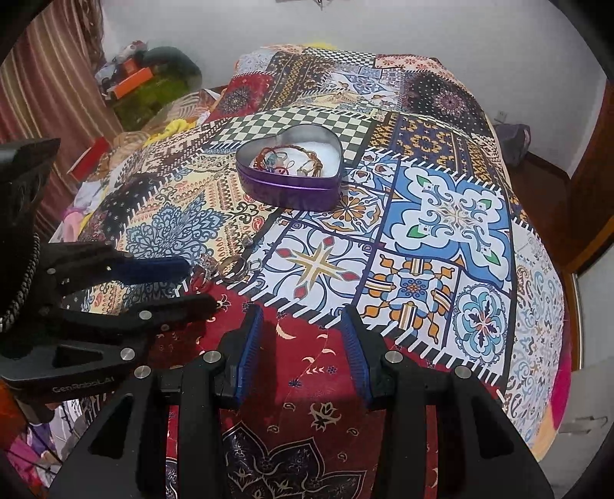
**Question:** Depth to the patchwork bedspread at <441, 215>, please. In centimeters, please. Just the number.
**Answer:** 18.3

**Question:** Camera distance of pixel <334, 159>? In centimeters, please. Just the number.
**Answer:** 19.4

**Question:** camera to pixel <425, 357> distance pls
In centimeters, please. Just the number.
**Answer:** 10.8

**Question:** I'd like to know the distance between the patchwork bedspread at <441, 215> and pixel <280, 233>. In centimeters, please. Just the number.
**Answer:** 14.3

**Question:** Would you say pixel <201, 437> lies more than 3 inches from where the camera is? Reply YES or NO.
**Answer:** NO

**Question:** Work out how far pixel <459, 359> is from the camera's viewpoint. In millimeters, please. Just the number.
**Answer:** 109

